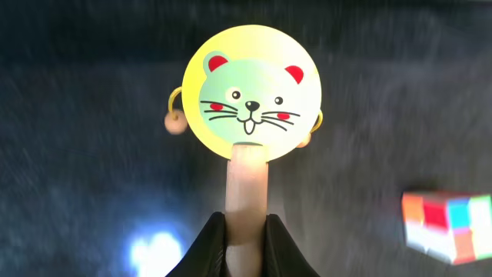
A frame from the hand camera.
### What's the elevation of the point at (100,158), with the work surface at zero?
approx. 0.0 cm

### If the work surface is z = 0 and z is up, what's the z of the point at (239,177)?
approx. 15.6 cm

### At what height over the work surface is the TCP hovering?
approx. 13.8 cm

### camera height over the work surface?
approx. 23.7 cm

